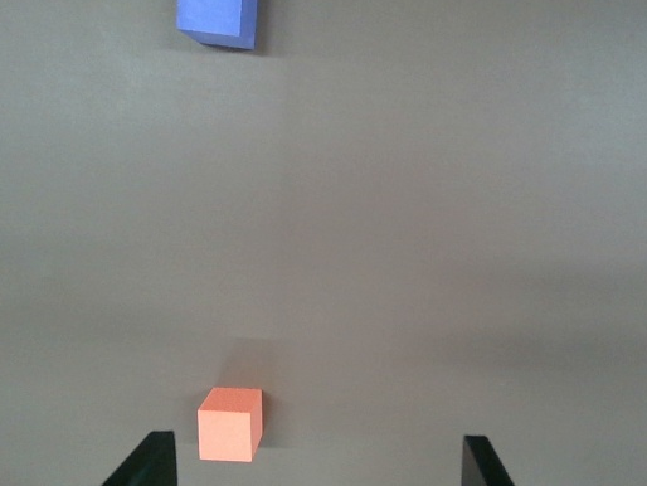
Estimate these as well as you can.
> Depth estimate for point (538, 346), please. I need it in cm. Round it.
56 cm
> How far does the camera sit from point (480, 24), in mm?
504 mm
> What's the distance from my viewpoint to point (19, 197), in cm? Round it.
58 cm
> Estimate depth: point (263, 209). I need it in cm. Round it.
56 cm
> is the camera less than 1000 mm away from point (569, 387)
yes
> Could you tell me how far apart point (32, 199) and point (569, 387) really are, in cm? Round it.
67 cm
